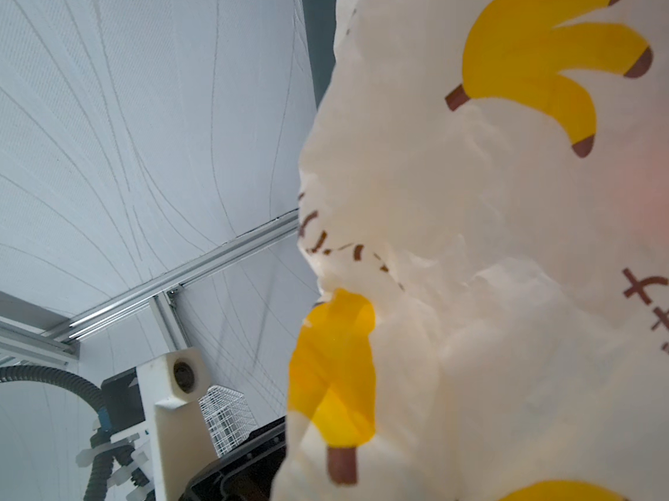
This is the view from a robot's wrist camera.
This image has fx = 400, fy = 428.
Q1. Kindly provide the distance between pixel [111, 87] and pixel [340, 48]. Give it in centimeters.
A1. 50.2 centimeters

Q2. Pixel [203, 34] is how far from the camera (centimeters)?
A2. 55.2 centimeters

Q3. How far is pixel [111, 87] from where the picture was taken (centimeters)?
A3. 55.2 centimeters

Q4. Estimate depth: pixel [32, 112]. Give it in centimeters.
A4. 53.7 centimeters

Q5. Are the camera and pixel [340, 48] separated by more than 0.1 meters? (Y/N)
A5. Y

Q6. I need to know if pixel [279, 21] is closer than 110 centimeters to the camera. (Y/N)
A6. Y

